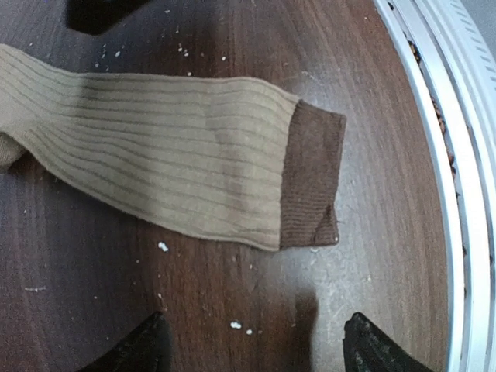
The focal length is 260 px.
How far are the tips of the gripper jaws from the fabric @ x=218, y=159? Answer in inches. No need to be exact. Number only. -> 3
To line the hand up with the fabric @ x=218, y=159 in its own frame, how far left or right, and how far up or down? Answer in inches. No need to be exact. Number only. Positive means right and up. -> [-1, 2]
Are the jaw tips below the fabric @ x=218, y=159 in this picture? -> yes
